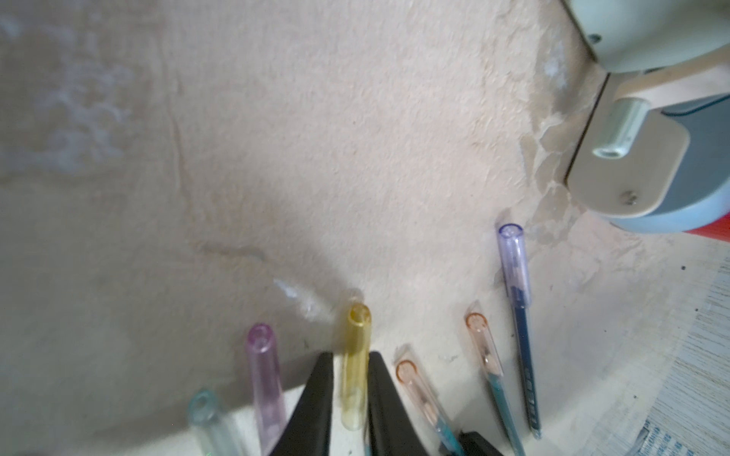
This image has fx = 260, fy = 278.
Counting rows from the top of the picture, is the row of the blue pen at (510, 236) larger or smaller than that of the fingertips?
Smaller
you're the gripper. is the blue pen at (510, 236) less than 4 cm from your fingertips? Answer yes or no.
No
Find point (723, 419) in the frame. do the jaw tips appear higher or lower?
Higher
